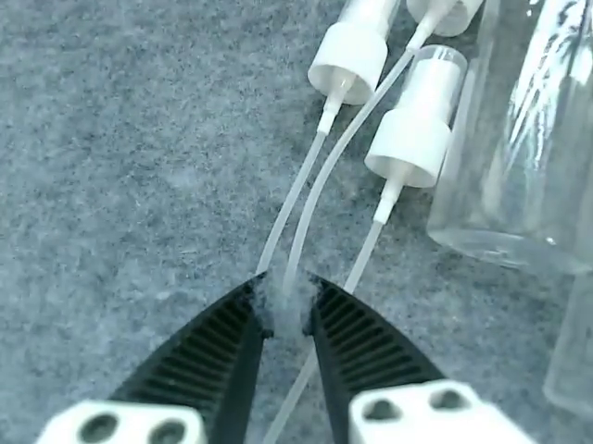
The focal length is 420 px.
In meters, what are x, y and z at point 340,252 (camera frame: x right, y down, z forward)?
(0.015, 0.011, 0.142)

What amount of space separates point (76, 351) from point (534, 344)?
152mm

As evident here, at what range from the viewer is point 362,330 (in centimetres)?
10.1

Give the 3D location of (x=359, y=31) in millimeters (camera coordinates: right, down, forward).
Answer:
(20, -61, 135)

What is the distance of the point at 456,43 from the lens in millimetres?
149

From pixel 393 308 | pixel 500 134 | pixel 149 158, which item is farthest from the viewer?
pixel 149 158

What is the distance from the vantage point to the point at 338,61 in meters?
0.13

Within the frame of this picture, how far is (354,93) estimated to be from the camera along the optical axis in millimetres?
141

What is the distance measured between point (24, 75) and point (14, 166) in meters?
0.04

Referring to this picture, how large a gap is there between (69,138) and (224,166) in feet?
0.21

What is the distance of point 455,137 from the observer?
0.13m

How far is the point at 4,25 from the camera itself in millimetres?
179

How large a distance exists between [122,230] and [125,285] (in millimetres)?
20

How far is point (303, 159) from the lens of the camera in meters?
0.15

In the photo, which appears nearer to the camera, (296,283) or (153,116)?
(296,283)

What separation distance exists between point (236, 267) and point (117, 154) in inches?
2.56

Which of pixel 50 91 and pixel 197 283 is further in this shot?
pixel 50 91

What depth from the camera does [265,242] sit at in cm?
14.6

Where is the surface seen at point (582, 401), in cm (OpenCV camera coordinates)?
(8.5, 5.4, 12.4)

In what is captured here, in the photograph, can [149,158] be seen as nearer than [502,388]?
No

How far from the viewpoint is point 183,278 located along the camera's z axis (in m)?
0.15

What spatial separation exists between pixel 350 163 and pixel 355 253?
0.105 ft

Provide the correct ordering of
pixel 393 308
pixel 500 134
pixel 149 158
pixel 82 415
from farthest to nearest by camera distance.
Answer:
pixel 149 158 → pixel 393 308 → pixel 500 134 → pixel 82 415
